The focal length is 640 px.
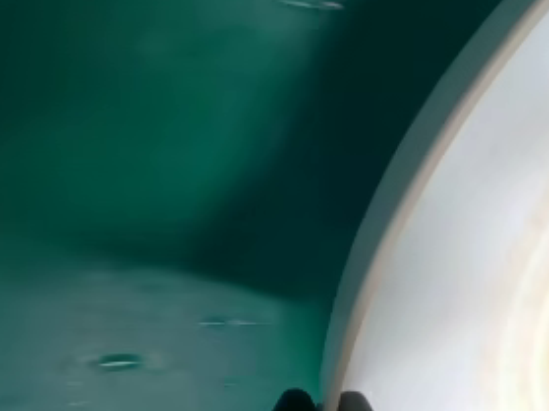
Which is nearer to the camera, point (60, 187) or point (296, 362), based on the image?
point (60, 187)

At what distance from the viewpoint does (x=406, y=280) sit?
0.100 m

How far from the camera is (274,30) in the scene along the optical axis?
95mm

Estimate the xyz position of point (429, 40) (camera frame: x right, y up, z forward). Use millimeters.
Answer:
(25, 26, 99)

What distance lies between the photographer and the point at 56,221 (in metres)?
0.098

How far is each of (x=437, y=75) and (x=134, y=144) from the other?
4.9 cm

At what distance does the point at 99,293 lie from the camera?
0.340 ft

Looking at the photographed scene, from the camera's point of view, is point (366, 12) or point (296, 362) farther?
point (296, 362)

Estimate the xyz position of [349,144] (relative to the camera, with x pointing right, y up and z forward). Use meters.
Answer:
(0.012, 0.010, 0.103)

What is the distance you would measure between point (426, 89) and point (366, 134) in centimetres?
1.2

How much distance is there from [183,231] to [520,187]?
5.4 centimetres

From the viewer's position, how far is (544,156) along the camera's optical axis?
0.328ft

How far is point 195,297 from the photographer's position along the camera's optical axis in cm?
10.8

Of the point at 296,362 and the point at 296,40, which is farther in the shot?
the point at 296,362

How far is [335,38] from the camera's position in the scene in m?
0.096

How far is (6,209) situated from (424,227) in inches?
2.45

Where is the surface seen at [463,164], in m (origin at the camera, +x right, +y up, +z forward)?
(0.029, 0.006, 0.096)

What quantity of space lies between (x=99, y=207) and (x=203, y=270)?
2.0 cm

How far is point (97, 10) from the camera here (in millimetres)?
89

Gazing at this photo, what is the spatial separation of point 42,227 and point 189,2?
0.040m

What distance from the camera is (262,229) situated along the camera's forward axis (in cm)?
10.6
